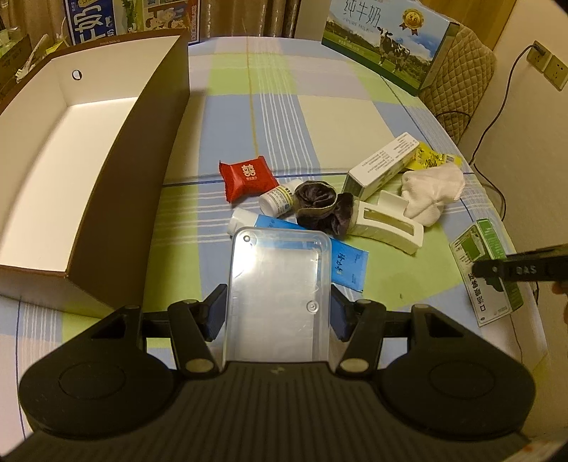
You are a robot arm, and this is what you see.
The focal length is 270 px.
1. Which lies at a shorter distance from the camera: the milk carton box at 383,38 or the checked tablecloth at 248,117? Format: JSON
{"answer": "checked tablecloth"}
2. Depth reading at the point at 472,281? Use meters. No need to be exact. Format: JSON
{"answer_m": 0.24}
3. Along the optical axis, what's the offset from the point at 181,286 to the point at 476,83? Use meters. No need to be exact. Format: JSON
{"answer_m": 0.39}
